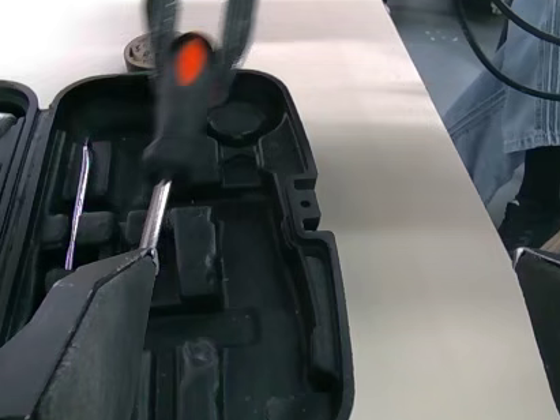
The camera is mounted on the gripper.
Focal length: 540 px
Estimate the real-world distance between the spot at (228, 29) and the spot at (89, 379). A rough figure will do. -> Roughly 224 millimeters.
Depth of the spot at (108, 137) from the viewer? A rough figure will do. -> Roughly 307 millimeters.
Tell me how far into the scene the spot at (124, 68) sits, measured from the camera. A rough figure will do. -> Roughly 362 millimeters.
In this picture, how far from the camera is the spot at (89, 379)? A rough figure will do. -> Roughly 69 millimeters.
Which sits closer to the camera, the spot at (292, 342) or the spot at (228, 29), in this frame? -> The spot at (292, 342).
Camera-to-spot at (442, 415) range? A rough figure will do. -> Roughly 209 millimeters.
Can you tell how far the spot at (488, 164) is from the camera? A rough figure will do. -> Roughly 1044 millimeters.
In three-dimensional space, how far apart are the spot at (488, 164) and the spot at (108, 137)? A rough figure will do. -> Roughly 893 millimeters.
